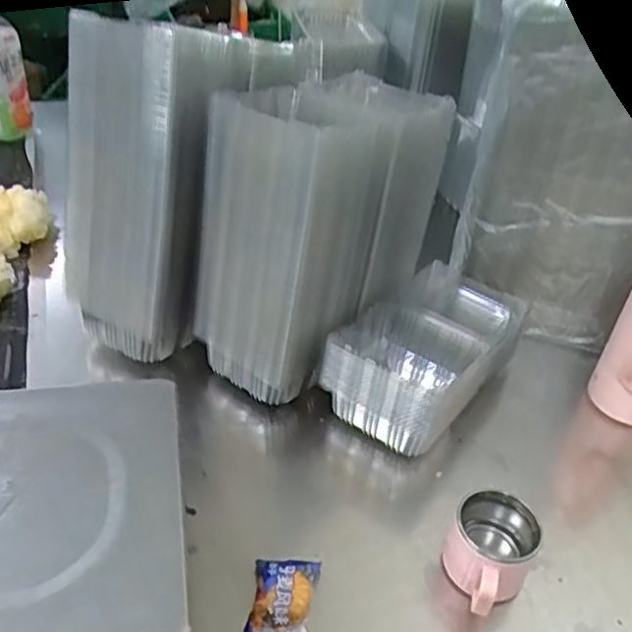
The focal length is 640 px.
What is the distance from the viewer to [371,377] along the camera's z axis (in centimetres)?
59.7

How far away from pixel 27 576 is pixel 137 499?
7.6 cm

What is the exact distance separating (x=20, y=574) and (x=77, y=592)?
0.129ft

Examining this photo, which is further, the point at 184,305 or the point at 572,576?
the point at 184,305

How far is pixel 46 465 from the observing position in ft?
1.45

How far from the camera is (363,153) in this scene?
1.798 ft

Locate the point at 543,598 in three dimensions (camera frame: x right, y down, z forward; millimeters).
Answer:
(182, 226, 514)

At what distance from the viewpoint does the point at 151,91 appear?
1.823 ft

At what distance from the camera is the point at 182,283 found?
2.159 ft

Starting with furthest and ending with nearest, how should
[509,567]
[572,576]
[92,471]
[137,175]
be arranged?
[137,175]
[572,576]
[509,567]
[92,471]

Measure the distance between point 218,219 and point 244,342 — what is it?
0.412ft

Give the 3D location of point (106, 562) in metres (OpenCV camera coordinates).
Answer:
(-0.126, 0.149, 0.385)

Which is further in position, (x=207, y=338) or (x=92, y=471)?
(x=207, y=338)

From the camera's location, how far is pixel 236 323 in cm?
64.4

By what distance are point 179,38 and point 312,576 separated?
17.79 inches

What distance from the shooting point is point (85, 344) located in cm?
76.0

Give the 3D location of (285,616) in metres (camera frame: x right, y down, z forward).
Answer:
(-0.023, 0.219, 0.466)

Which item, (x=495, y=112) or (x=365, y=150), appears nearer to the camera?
(x=365, y=150)

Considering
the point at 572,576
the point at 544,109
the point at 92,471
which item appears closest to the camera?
the point at 92,471

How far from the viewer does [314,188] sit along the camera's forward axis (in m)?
0.52

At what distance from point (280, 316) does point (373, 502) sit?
219 millimetres

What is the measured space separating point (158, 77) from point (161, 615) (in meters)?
0.44

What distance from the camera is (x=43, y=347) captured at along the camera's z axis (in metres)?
0.80
